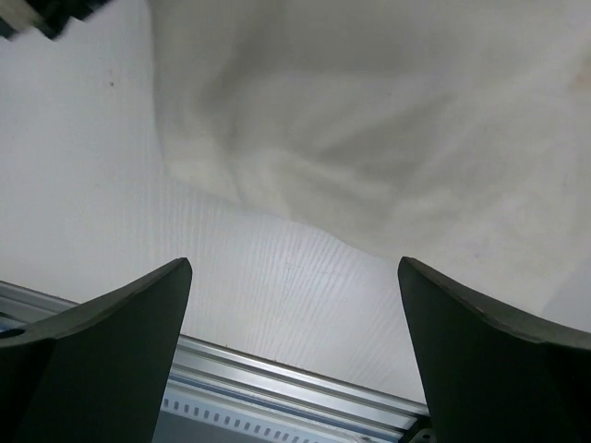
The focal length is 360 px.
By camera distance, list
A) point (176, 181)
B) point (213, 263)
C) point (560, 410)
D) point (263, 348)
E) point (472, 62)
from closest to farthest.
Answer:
point (560, 410)
point (472, 62)
point (176, 181)
point (213, 263)
point (263, 348)

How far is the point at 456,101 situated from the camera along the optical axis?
182 millimetres

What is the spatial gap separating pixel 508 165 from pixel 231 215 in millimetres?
167

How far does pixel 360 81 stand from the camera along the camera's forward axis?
0.602 feet

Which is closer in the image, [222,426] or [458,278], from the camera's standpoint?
[458,278]

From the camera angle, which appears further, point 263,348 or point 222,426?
point 222,426

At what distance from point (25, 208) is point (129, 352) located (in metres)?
0.230

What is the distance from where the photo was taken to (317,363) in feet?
1.011

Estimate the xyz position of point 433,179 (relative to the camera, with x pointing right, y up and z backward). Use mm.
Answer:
(79, 27, -206)

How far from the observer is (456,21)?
0.164 meters

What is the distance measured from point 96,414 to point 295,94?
164 mm

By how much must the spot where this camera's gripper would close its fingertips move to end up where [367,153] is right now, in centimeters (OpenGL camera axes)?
(4.2, 5.9, -5.4)

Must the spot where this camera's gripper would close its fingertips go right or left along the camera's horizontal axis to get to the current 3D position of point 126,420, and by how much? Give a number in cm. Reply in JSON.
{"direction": "left", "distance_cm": 4.4}

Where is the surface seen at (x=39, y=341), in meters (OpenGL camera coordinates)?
(-0.049, -0.022, -0.068)

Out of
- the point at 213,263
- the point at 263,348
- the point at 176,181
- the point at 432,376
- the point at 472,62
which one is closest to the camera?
the point at 432,376

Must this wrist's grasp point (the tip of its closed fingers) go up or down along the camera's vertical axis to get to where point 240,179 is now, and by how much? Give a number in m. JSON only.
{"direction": "up", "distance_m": 0.047}

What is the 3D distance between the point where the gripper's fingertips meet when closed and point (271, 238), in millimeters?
97

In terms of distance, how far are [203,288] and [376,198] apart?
0.150 m

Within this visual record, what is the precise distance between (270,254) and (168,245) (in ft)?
0.247

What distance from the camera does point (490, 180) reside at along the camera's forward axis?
0.201 meters

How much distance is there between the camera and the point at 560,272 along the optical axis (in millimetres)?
227

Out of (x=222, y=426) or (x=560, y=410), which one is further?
(x=222, y=426)

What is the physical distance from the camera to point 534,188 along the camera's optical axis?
0.200 meters

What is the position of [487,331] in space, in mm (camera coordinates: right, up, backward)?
(44, -24, -82)

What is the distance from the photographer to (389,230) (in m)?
0.228

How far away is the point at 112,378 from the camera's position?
88 millimetres

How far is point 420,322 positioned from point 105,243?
236 millimetres
